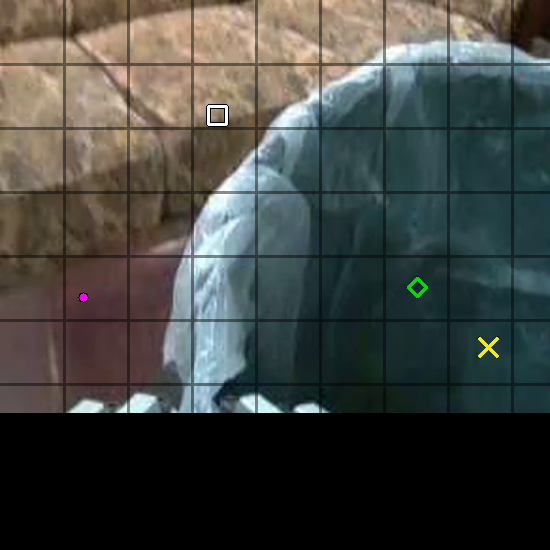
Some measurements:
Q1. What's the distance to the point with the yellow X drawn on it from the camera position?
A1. 0.28m

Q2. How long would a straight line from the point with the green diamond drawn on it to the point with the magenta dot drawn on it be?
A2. 0.57m

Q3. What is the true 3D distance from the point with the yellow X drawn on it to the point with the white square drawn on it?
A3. 1.07m

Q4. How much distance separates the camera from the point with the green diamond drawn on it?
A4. 0.28m

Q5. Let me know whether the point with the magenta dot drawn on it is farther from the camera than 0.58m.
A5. Yes

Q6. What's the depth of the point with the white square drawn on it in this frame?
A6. 1.31m

